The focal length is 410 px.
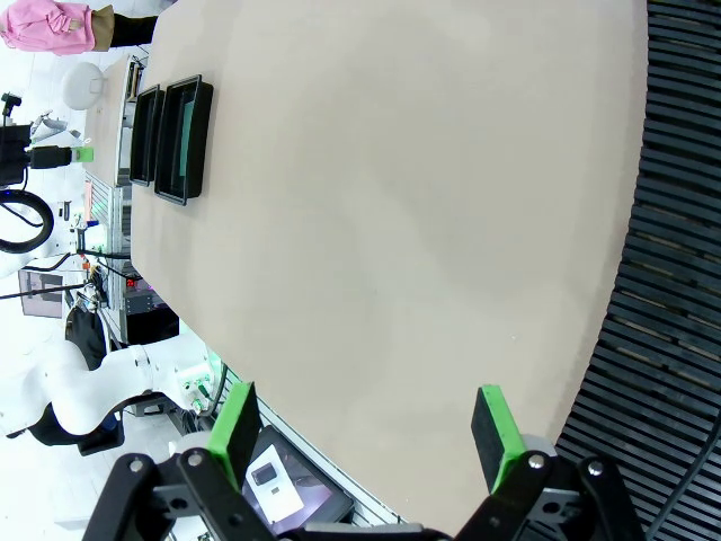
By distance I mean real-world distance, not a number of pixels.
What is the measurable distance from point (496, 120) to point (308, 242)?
215 millimetres

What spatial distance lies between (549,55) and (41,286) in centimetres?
295.5

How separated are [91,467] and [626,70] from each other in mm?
3255

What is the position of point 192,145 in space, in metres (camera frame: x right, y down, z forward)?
(-0.239, -0.192, 0.517)

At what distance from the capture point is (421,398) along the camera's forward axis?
0.314 meters

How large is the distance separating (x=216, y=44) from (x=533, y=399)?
590mm

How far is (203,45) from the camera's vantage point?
524 millimetres

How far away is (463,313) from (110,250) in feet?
6.017

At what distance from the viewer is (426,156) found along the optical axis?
28.7 cm

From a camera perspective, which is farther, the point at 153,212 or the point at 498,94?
the point at 153,212

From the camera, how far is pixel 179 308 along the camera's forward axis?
653mm

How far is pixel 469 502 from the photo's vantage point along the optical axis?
289 millimetres

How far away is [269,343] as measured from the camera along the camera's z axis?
0.458 metres

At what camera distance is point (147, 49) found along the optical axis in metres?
2.533

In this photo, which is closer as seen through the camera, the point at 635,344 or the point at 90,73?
the point at 635,344

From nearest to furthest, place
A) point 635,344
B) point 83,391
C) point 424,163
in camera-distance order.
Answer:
1. point 635,344
2. point 424,163
3. point 83,391

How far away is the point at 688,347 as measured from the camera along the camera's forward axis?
0.160 m

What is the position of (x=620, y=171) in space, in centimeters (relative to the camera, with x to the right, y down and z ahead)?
(15.2, -6.4, 19.4)

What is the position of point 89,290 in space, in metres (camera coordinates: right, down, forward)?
(-1.529, 0.051, 1.920)

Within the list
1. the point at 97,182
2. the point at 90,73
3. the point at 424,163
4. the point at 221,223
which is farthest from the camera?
the point at 97,182

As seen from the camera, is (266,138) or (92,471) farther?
(92,471)

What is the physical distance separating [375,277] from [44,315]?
3.116 m

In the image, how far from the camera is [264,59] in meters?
0.414
